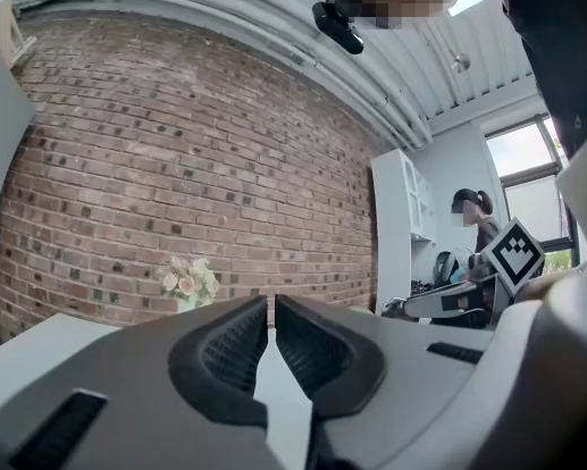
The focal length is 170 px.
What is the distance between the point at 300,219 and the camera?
0.97m

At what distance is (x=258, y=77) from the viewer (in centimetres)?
87.9

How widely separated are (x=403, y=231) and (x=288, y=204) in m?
0.89

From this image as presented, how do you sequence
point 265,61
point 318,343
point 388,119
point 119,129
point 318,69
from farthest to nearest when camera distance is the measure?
point 388,119
point 318,69
point 265,61
point 119,129
point 318,343

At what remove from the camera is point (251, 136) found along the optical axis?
2.694 feet

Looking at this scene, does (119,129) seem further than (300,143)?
No

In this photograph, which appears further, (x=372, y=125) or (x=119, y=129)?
(x=372, y=125)

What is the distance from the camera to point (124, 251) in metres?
0.47

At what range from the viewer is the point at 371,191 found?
4.971 feet

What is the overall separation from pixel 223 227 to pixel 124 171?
19.26 inches

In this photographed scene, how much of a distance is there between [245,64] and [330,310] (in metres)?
1.47

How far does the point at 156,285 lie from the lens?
0.54m

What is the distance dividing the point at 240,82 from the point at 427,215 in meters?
2.06

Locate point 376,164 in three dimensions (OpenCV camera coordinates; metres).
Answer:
(0.757, -0.613, 1.404)

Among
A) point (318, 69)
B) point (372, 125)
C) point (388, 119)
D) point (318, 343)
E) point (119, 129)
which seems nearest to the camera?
point (318, 343)

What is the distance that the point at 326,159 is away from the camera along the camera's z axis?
117.2 cm

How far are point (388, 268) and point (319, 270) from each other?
1.984 feet

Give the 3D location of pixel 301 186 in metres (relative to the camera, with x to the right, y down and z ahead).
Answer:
(0.051, -0.287, 1.000)

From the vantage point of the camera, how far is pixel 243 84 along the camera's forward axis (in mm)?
808

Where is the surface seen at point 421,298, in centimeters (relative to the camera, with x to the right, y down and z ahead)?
(17.5, 8.9, 20.9)

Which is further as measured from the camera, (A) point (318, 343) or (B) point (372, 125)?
(B) point (372, 125)

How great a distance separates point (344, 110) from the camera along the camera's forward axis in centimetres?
145.9

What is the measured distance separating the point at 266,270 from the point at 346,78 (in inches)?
69.81
